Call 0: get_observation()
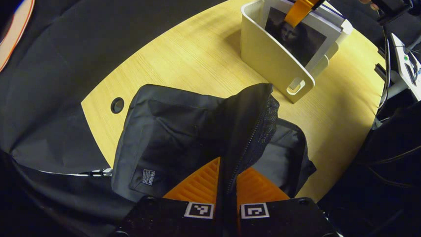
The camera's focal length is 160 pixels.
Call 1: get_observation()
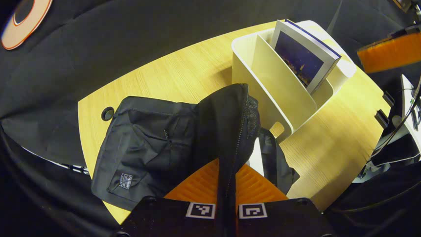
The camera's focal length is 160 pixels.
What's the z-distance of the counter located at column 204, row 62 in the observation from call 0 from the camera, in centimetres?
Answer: Its depth is about 44.4 centimeters.
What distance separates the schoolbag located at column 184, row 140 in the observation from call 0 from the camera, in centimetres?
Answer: Somewhere near 33.0 centimeters.
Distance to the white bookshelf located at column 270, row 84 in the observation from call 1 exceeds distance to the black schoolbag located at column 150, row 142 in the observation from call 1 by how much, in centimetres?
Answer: It's 6.2 centimeters farther away.
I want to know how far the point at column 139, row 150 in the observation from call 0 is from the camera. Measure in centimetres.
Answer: Around 30.3 centimeters.
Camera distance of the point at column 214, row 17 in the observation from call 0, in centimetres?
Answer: Close to 47.0 centimeters.
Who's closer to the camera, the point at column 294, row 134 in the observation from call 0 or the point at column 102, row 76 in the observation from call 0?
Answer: Looks like the point at column 294, row 134 in the observation from call 0.
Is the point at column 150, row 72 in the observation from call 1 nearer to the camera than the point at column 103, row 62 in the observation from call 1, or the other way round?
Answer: Closer: the point at column 103, row 62 in the observation from call 1
